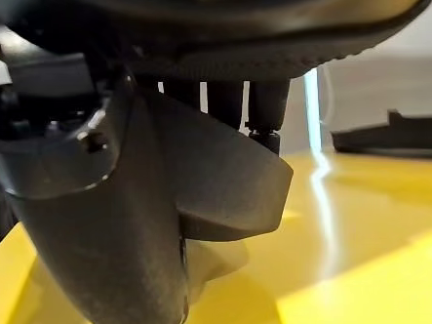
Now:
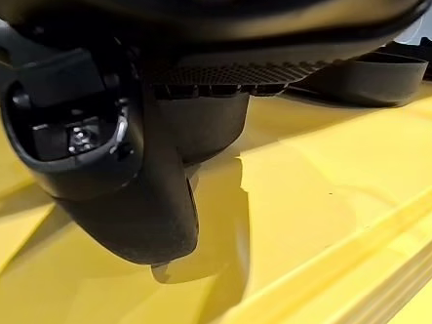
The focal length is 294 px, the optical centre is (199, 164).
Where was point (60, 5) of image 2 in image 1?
on the gripper
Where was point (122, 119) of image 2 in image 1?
moved
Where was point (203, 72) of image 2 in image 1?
on the gripper
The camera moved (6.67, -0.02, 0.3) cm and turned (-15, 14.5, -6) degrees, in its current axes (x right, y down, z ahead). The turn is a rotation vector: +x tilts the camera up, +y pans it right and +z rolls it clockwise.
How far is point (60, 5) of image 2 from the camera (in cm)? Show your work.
Match in image 1: it moves with the camera, so can't triangulate
Depth ≈ 4.8 cm
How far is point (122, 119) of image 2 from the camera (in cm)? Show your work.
Match in image 1: it moved, so can't triangulate
Depth ≈ 5.6 cm
